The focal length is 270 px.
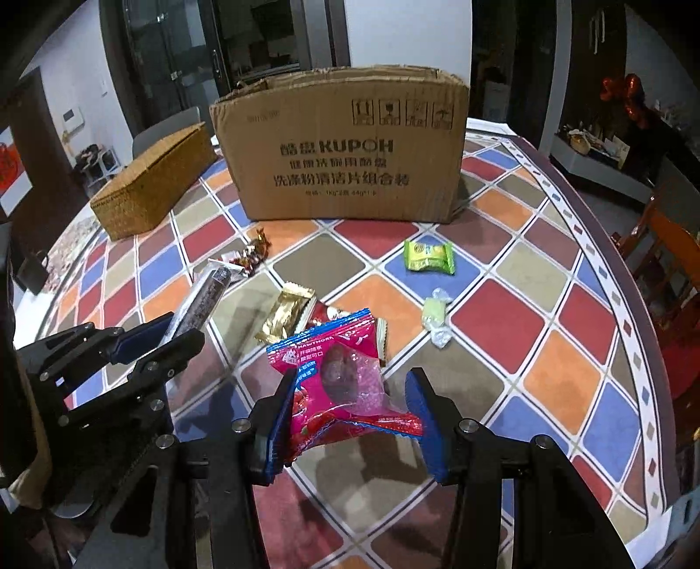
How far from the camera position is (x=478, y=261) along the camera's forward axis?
234 millimetres

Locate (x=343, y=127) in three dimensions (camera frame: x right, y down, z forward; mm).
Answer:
(-9, -144, 191)

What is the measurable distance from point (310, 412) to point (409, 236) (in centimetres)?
21.0

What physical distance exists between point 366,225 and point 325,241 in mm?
47

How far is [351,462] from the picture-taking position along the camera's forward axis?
0.147 meters

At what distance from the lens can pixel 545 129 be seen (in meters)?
1.652

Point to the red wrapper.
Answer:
(326, 313)

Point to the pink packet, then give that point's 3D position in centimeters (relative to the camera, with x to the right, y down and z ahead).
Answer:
(345, 381), at (-0.4, 3.5, 11.4)

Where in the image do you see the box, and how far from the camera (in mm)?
(345, 148), 207 mm

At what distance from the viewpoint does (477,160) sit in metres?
0.362

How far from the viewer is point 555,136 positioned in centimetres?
147.9

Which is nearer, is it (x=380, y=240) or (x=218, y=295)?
(x=218, y=295)

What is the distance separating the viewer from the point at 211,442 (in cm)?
6.3

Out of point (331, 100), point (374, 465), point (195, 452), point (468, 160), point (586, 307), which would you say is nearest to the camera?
point (195, 452)

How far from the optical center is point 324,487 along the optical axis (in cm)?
13.8

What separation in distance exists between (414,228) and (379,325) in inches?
4.78

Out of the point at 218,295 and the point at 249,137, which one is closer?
the point at 218,295

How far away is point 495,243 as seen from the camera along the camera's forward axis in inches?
9.72

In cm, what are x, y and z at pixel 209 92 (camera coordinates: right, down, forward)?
(-164.4, -238.1, 204.7)

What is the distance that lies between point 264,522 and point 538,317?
0.260 meters
